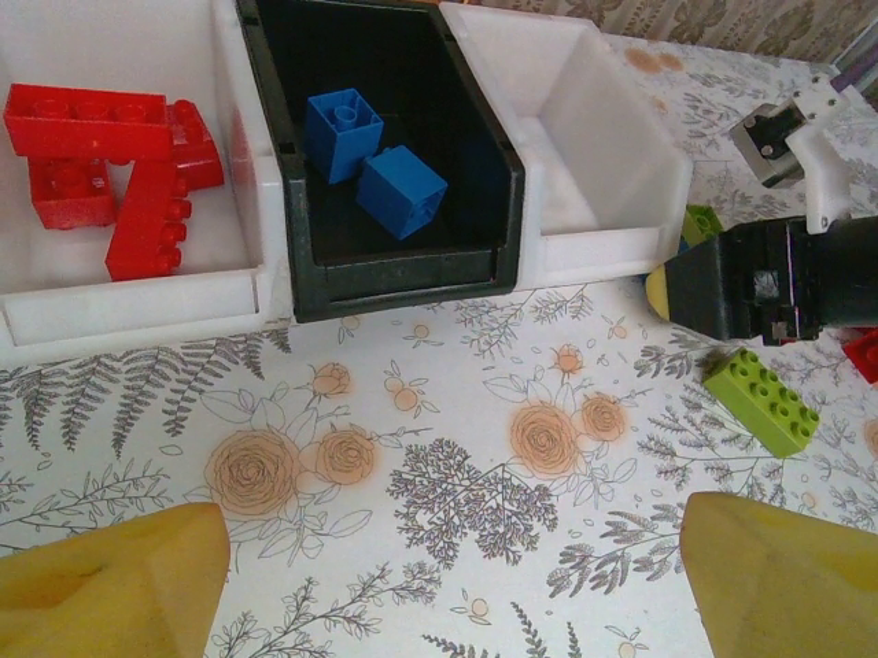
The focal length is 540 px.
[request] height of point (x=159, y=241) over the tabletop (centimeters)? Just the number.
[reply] 3.2
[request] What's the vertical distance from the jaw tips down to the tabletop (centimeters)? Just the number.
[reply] 15.6
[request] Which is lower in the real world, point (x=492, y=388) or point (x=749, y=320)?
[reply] point (x=492, y=388)
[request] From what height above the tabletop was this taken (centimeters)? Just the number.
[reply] 24.9
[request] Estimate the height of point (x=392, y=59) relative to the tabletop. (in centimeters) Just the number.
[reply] 5.1
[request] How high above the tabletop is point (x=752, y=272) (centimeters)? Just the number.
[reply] 7.8
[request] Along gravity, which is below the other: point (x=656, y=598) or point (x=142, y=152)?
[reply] point (x=656, y=598)
